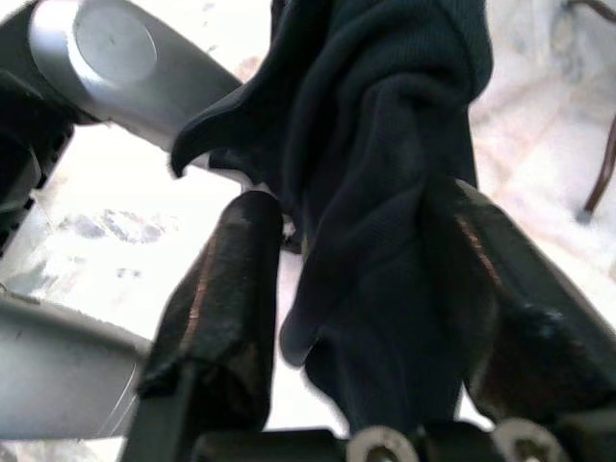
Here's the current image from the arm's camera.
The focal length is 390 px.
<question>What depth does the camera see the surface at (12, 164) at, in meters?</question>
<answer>0.258</answer>
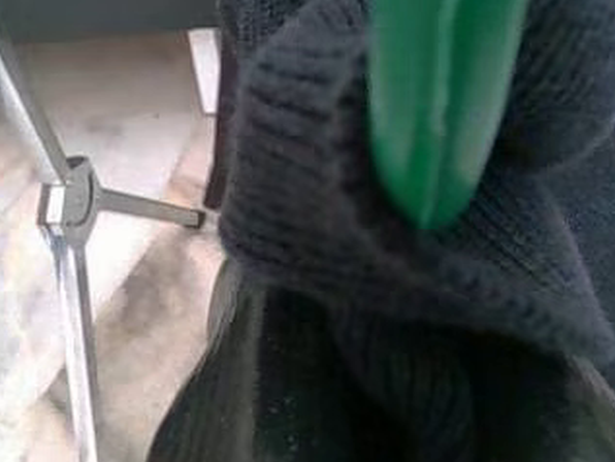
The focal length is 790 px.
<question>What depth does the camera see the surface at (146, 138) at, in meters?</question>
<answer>1.140</answer>
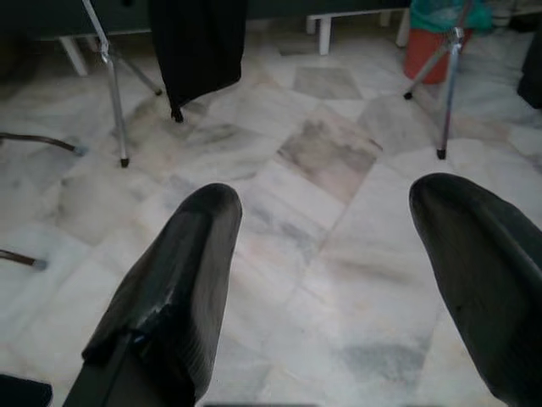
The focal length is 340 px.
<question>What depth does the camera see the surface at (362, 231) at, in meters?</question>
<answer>0.966</answer>
